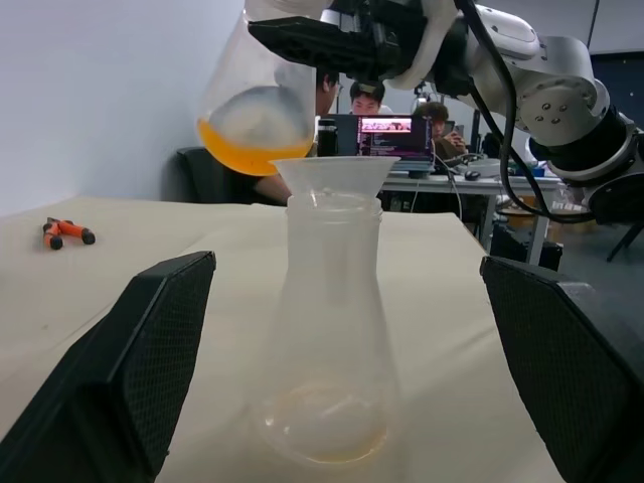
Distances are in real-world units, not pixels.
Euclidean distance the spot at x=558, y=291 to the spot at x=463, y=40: 8.9 in
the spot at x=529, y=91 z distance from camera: 10.4 in
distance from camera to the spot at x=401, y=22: 8.7 in
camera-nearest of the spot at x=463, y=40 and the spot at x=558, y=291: the spot at x=558, y=291
